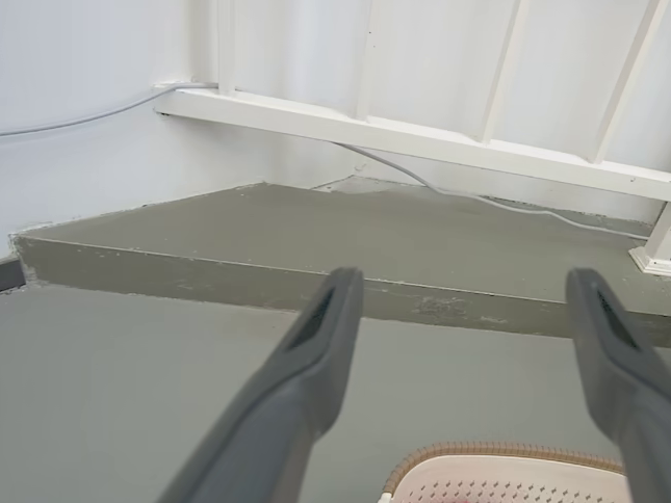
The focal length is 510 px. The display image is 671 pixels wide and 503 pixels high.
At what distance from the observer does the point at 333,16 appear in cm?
86.5

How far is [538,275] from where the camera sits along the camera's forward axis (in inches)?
31.81

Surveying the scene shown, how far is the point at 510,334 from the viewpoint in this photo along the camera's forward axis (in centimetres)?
78.5

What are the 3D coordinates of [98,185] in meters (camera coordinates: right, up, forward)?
(-0.321, 0.091, 0.780)

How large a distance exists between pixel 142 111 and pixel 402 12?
1.498 feet

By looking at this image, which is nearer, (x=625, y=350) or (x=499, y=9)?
(x=625, y=350)

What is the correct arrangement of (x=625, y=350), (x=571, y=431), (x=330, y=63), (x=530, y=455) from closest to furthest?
(x=625, y=350)
(x=530, y=455)
(x=571, y=431)
(x=330, y=63)

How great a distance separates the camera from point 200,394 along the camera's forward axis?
659 mm

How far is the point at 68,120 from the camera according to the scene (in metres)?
0.703

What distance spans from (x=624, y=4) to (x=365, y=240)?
2.066 feet

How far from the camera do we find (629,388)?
0.068 meters

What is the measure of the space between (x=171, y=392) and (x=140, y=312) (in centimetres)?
15.0

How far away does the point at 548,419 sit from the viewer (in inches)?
25.83

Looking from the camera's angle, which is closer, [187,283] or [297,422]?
[297,422]

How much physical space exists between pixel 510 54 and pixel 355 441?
560 millimetres

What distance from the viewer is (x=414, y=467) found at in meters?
0.446

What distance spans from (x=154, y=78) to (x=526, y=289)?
614mm

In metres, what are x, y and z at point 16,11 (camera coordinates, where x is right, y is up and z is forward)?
(-0.334, 0.254, 0.606)

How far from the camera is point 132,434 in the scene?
60.8cm

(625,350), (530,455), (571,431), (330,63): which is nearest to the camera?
(625,350)

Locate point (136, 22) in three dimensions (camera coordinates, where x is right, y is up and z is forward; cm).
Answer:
(-24.1, 28.4, 68.7)

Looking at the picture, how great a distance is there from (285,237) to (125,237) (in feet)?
0.705

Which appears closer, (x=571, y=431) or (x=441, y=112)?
(x=571, y=431)
